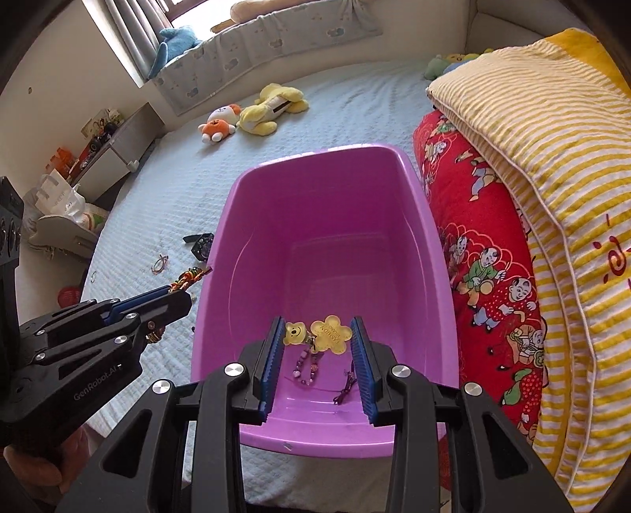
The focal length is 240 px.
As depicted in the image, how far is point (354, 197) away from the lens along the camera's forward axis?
370 millimetres

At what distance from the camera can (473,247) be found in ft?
0.683

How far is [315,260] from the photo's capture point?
1.467 ft

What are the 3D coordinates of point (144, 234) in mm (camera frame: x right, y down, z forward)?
(-574, -115, 654)

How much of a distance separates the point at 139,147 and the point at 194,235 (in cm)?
84.1

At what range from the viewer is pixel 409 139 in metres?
0.533

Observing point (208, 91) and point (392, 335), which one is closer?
point (392, 335)

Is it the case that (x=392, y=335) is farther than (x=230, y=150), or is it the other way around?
(x=230, y=150)

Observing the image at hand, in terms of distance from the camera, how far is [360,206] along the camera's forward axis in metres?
0.385

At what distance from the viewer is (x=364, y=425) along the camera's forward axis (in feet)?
0.665

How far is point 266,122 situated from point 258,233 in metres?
0.543

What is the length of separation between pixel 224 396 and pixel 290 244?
411 mm

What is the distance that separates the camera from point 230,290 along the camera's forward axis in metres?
0.290

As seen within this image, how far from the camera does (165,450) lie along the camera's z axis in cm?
4.3

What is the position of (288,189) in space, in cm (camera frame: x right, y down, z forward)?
(-4.4, -12.4, 36.2)

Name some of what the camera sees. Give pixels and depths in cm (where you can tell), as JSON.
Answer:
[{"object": "purple beaded bracelet", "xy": [306, 369]}, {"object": "yellow bear-and-flower charm", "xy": [319, 334], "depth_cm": 11.4}]

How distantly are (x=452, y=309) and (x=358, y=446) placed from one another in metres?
0.136

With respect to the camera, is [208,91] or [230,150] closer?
[230,150]
